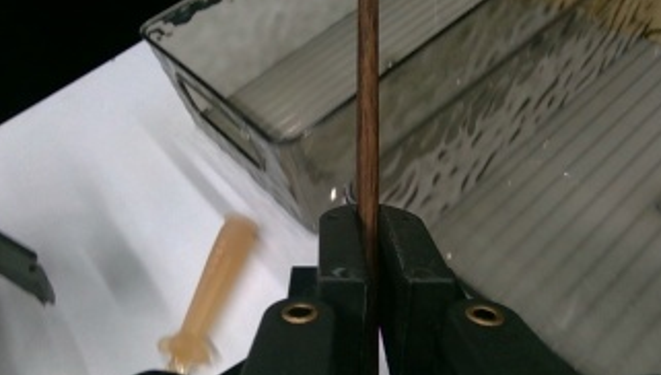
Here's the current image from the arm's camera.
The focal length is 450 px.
Comparing how far the spot at (x=182, y=81) and the spot at (x=281, y=97) are from the camera, the farther is the spot at (x=281, y=97).
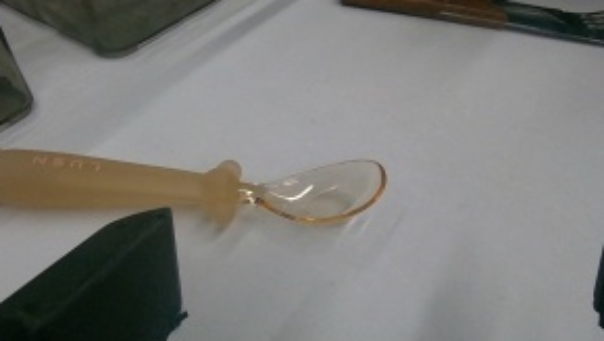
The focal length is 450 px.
Comparing how far the spot at (x=344, y=63) and the spot at (x=375, y=321) are from the camera, the farther is the spot at (x=344, y=63).
